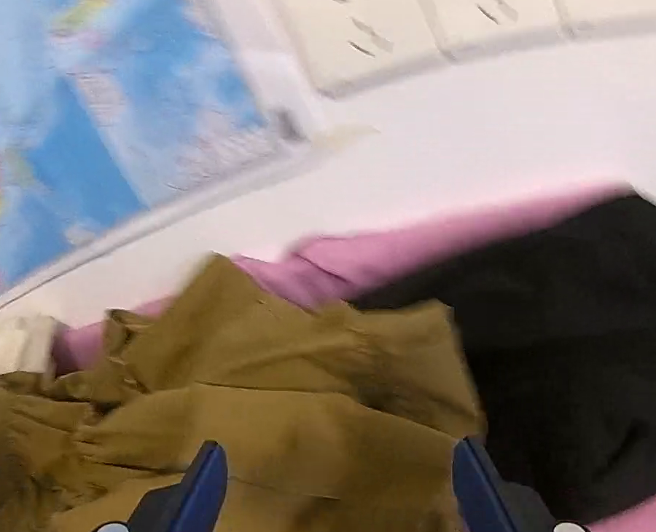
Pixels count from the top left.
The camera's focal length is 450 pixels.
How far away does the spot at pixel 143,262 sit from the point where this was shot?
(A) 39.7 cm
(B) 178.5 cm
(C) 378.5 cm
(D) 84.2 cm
(A) 39.7 cm
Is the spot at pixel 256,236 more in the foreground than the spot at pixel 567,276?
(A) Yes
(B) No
(B) No
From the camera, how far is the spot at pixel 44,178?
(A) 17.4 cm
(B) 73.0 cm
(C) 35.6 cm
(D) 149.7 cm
(C) 35.6 cm
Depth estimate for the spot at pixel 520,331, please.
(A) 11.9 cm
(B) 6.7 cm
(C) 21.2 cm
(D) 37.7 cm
(C) 21.2 cm
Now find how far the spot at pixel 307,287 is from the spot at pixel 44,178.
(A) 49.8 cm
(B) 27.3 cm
(B) 27.3 cm
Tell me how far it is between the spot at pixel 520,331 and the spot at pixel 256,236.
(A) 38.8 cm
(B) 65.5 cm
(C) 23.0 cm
(C) 23.0 cm
